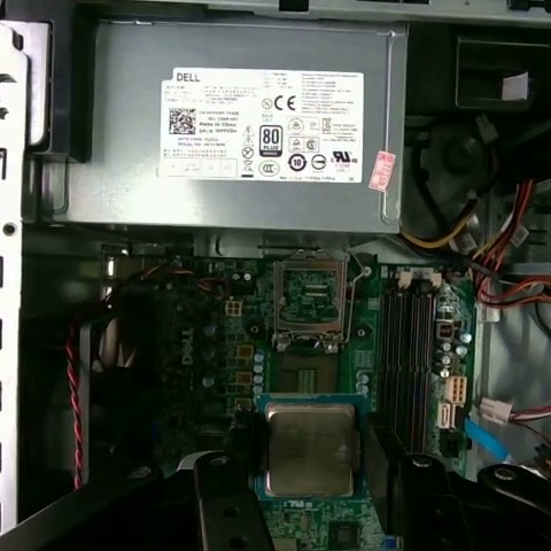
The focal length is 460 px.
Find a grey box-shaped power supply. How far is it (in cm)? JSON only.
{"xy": [233, 123], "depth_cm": 17.5}
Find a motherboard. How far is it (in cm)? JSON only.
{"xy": [312, 341], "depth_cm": 32.1}
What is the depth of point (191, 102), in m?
0.175
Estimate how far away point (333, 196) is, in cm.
17.8
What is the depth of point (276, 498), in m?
0.156
